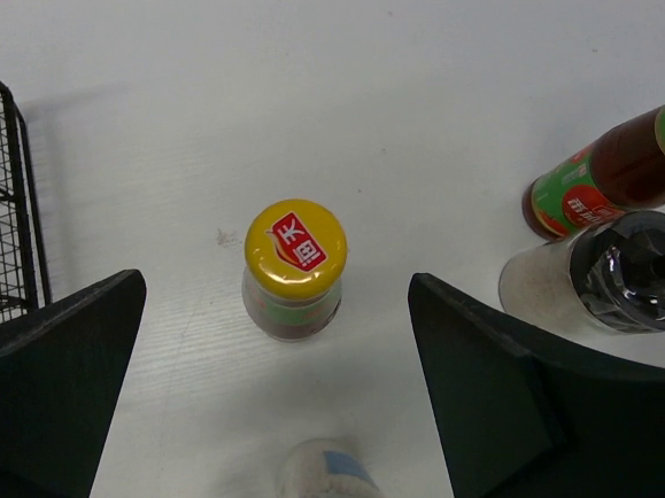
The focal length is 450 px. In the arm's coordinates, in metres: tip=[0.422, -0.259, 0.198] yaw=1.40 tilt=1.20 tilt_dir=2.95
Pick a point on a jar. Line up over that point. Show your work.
Jar: pixel (295, 249)
Spot straight below the gripper: (275, 281)
Gap right in the picture ≈ 0.005 m
Gap up in the picture ≈ 0.007 m
Picture right, in the arm's axes = (cos(yaw), sin(yaw)) = (cos(1.40), sin(1.40)) = (0.170, 0.985)
Picture up, in the arm's axes = (-sin(yaw), cos(yaw)) = (-0.985, 0.170)
Move = gap right * picture right + gap up * picture up = 0.005 * (0.170, 0.985) + 0.007 * (-0.985, 0.170) = (-0.006, 0.006) m
Target = tip + move = (0.422, -0.259) + (-0.006, 0.006) = (0.416, -0.253) m
Distance to move = sqrt((-0.006)^2 + 0.006^2) = 0.008 m
Lined up before the move (within 0.02 m)? 0.008 < 0.02, so yes
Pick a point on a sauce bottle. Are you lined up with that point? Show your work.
Sauce bottle: pixel (612, 178)
Spot straight below the gripper: (275, 281)
Gap right in the picture ≈ 0.192 m
Gap up in the picture ≈ 0.079 m
Picture right, in the arm's axes = (cos(yaw), sin(yaw)) = (cos(1.40), sin(1.40)) = (0.170, 0.985)
Picture up, in the arm's axes = (-sin(yaw), cos(yaw)) = (-0.985, 0.170)
Move = gap right * picture right + gap up * picture up = 0.192 * (0.170, 0.985) + 0.079 * (-0.985, 0.170) = (-0.045, 0.203) m
Target = tip + move = (0.422, -0.259) + (-0.045, 0.203) = (0.377, -0.056) m
Distance to move = sqrt((-0.045)^2 + 0.203^2) = 0.208 m
Lined up (within 0.02 m)? 0.208 >= 0.02, so no
